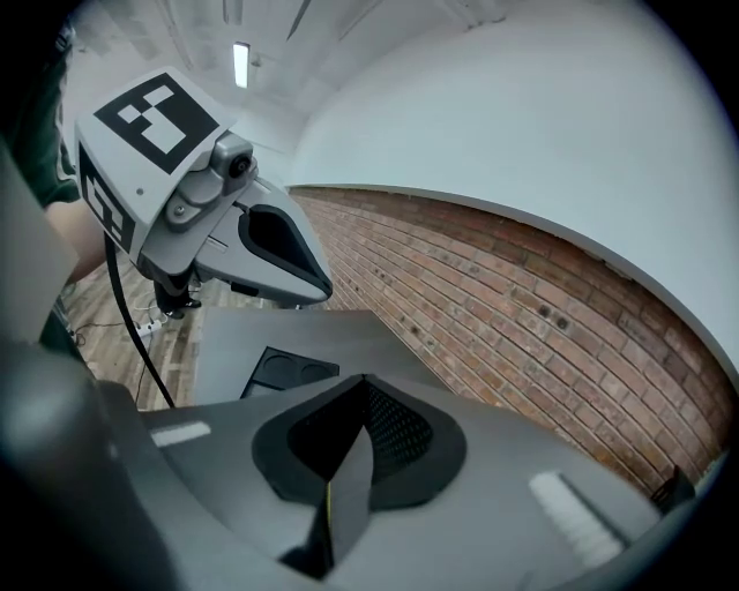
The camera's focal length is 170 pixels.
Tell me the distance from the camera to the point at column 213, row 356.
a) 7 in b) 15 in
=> b
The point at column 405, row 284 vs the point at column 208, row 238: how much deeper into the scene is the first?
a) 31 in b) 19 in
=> a
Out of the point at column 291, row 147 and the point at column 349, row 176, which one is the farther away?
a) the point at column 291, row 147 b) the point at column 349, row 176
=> a
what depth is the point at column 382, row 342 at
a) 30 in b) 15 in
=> a
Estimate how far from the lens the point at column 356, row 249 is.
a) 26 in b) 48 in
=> b
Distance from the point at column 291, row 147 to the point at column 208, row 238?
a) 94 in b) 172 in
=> b
